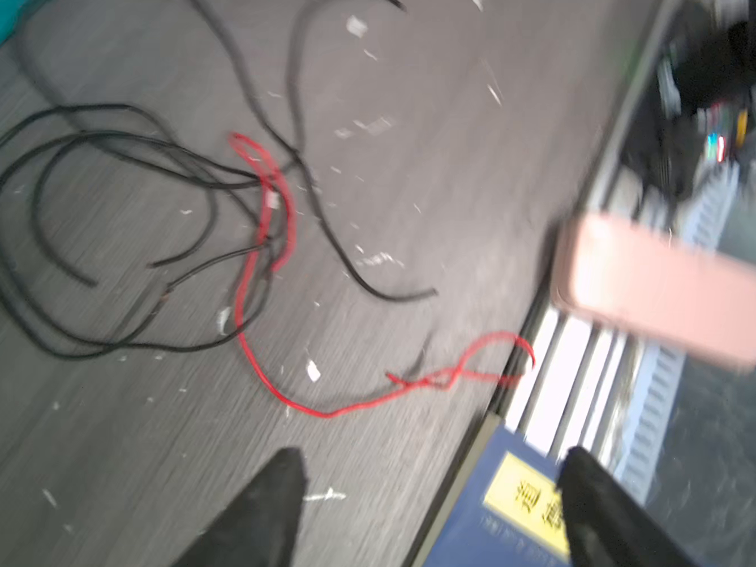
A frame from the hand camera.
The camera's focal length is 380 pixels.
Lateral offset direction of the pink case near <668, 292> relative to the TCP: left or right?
Right

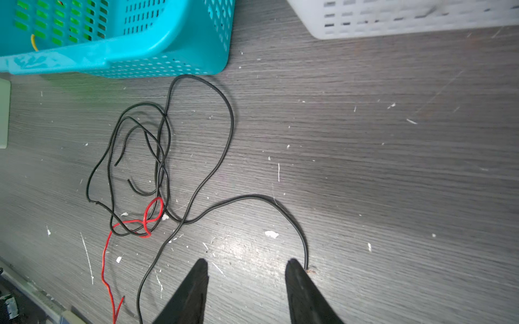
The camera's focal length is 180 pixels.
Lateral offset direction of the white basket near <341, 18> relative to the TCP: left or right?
Right

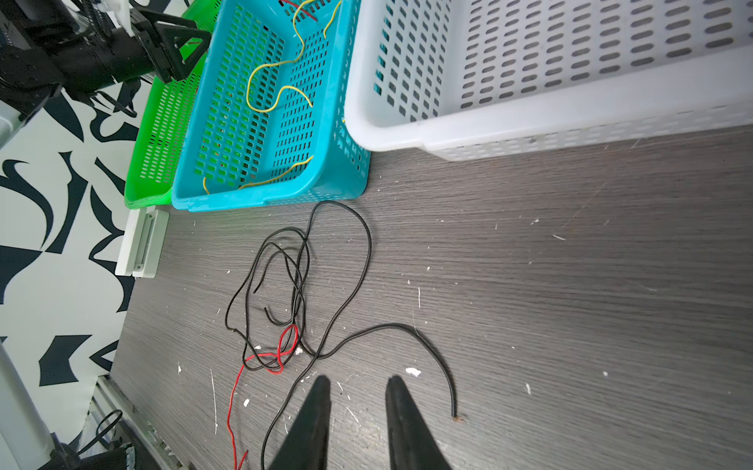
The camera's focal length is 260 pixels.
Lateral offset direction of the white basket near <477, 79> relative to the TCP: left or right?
Right

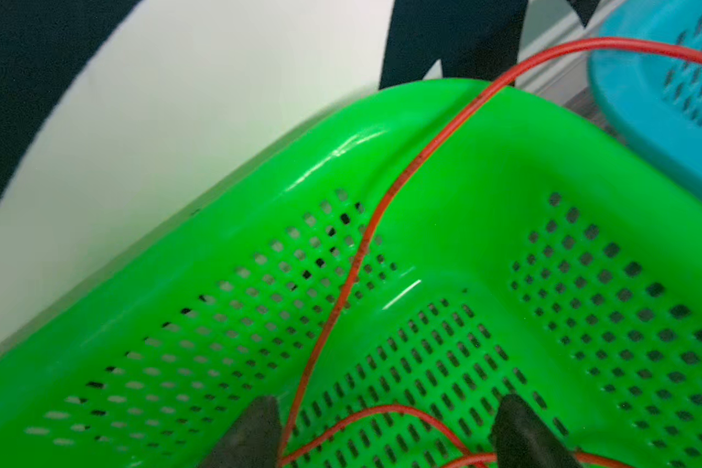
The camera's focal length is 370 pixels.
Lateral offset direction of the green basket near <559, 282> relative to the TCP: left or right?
Right

